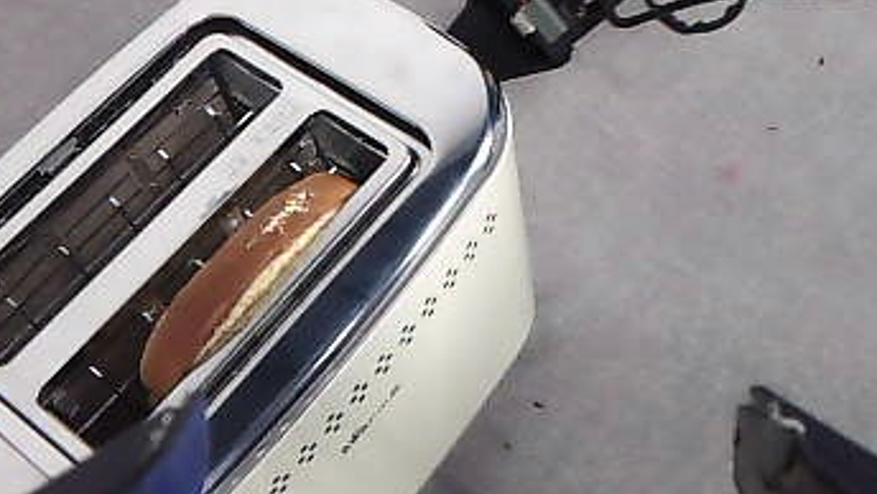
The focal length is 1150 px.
1. The bread at column 228, row 291 — real length (mm)?
96
2. How far does the bread at column 228, row 291 lie from the point of view of this shot (mm)?
390
